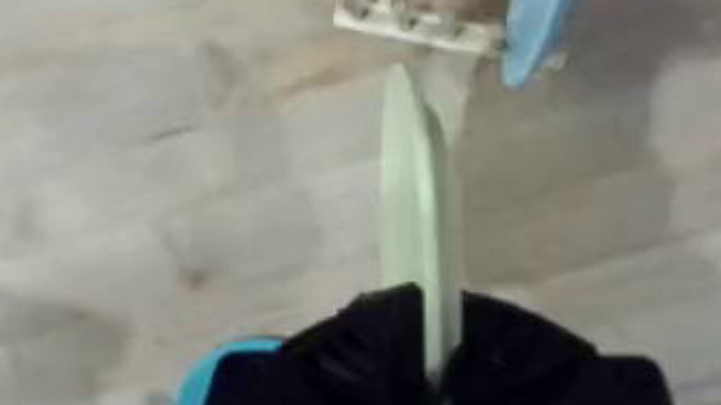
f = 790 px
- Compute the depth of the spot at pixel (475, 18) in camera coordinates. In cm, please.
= 43.8
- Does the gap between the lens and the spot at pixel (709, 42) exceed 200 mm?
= Yes.
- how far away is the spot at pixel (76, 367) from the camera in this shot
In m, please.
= 0.492
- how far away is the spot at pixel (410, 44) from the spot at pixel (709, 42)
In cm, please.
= 16.3
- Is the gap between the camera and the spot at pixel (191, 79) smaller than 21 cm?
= No.
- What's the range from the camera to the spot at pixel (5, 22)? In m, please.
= 0.478
